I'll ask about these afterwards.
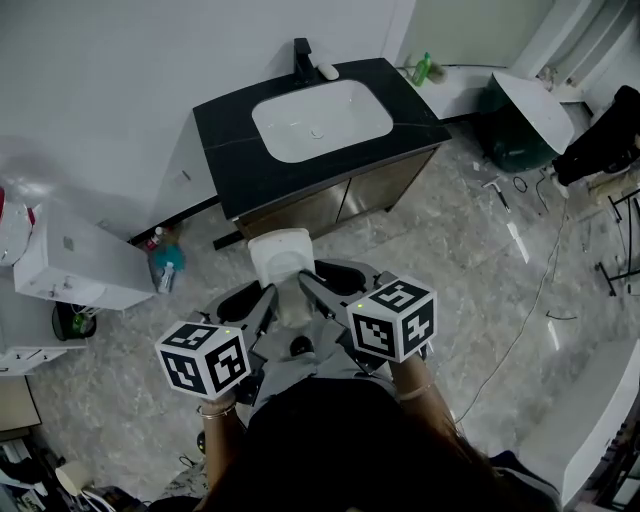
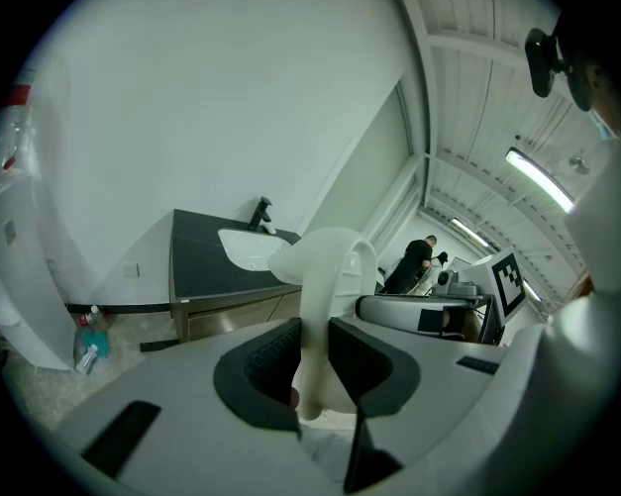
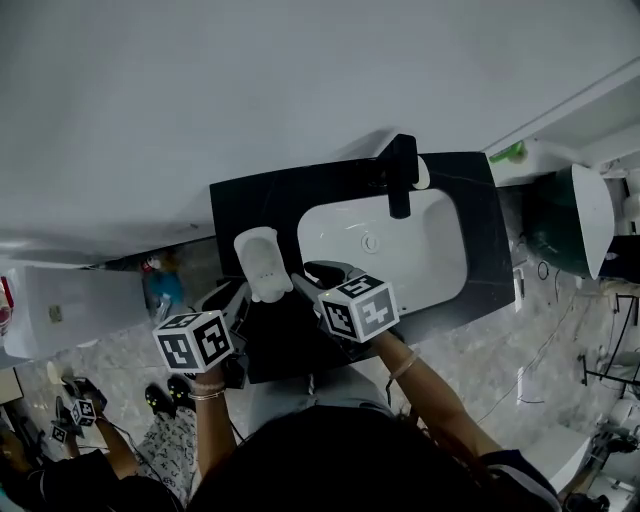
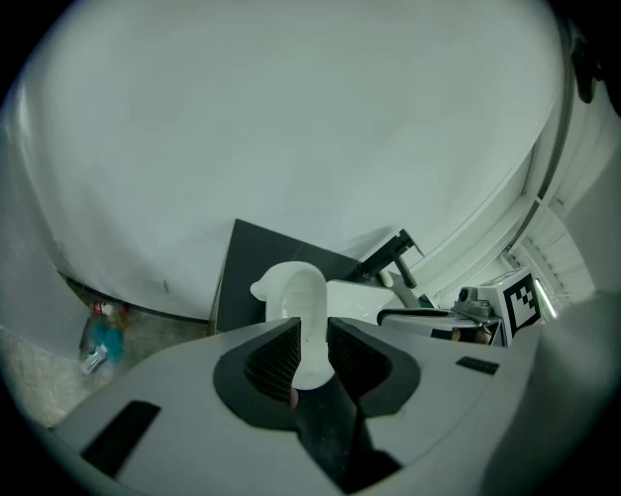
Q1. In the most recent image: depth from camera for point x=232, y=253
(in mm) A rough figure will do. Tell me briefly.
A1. Somewhere near 221 millimeters.

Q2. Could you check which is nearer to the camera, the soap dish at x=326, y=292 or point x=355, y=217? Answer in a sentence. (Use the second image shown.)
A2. It's the soap dish at x=326, y=292.

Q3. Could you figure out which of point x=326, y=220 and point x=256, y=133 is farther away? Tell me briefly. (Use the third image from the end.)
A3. point x=326, y=220

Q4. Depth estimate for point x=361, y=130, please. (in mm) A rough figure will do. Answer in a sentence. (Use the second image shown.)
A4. It's roughly 860 millimeters from the lens.

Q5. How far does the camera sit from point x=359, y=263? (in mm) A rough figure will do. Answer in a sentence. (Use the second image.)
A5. I'd estimate 132 millimeters.

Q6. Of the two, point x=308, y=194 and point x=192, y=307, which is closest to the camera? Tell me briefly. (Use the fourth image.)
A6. Going with point x=308, y=194.

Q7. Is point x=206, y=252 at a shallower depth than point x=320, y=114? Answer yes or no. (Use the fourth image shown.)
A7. no

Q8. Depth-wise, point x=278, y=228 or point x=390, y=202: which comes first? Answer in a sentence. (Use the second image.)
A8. Point x=278, y=228 is in front.

